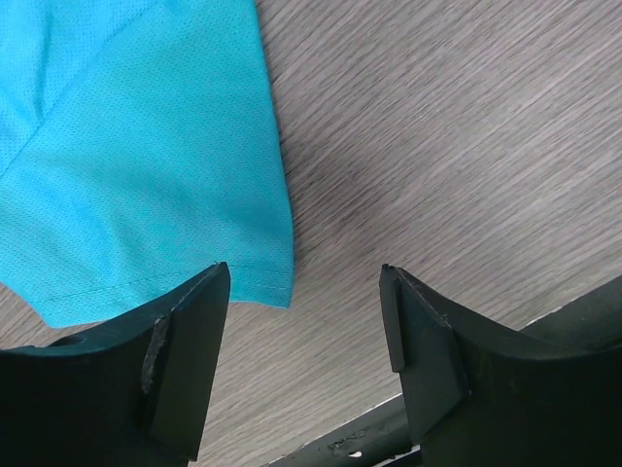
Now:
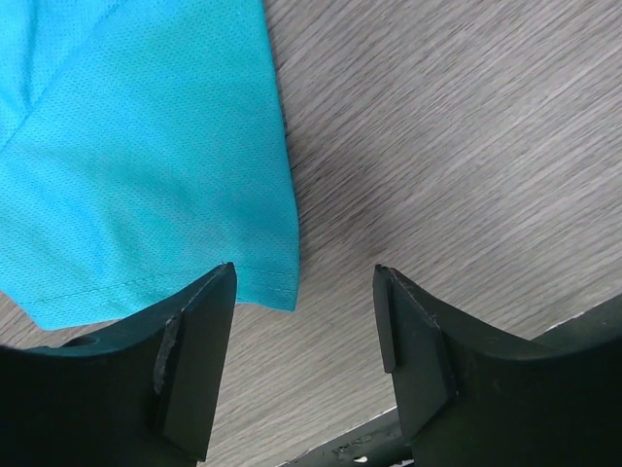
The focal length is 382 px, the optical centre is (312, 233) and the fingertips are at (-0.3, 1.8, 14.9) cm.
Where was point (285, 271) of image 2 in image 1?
[280, 270]
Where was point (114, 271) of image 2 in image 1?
[119, 272]
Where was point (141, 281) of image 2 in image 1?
[144, 281]
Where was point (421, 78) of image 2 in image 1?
[404, 89]
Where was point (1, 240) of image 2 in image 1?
[13, 243]
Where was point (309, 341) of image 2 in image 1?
[304, 337]
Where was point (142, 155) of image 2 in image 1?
[146, 162]
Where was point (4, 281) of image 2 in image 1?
[15, 281]
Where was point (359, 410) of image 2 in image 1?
[352, 404]
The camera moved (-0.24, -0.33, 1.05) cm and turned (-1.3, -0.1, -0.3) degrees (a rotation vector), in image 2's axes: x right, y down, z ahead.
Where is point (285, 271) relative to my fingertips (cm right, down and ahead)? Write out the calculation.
Match in image 1: (280, 270)
Lens distortion: small
Corrected for the turn = (280, 270) rotated by (1.3, 0.1, 0.3) degrees = (281, 261)
Parallax in y = 261 - 271 = -10 px
Pixels from centre = 261 - 233 = 28 px
Depth = (focal length * move down - pixels from centre * move ahead) / parallax = (382 * (-0.33) - 28 * 1.05) / (-10) = (-126.06 - 29.4) / (-10) = -155.46 / (-10) = 15.5 cm
Right of the camera = (x - centre x) * depth / focal length = (285 - 312) * 15.5 / 382 = -1.1 cm
Down from the camera = (y - centre y) * depth / focal length = (271 - 233) * 15.5 / 382 = 1.5 cm
Offset = (right, down, depth) - fingertips = (-1.1, 1.5, 15.5) - (-0.3, 1.8, 14.9) = (-0.8, -0.3, 0.6) cm
Between the fingers? maybe
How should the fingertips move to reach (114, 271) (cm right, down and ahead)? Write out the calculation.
Match in image 1: (119, 272)
Lens distortion: small
Corrected for the turn = (119, 272) rotated by (1.3, 0.1, 0.3) degrees = (120, 262)
Parallax in y = 262 - 271 = -9 px, too small to triangulate
Depth: about 17.2 cm
Right of the camera = (x - centre x) * depth / focal length = (114 - 312) * 17.2 / 382 = -8.9 cm
Down from the camera = (y - centre y) * depth / focal length = (271 - 233) * 17.2 / 382 = 1.7 cm
Offset = (right, down, depth) - fingertips = (-8.9, 1.7, 17.2) - (-0.3, 1.8, 14.9) = (-8.6, -0.1, 2.3) cm
Between the fingers? no
